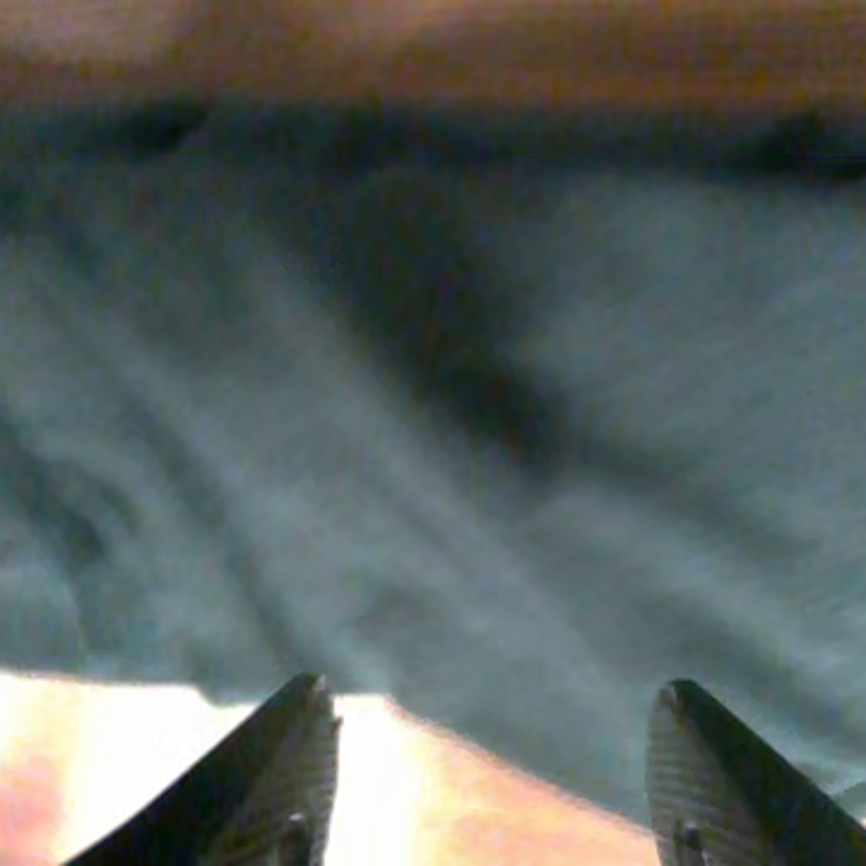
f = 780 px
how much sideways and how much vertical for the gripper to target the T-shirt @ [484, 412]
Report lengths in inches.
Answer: Correction is 0.1 inches left and 0.2 inches up.
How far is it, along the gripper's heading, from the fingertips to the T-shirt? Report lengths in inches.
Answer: Estimated 3.3 inches.
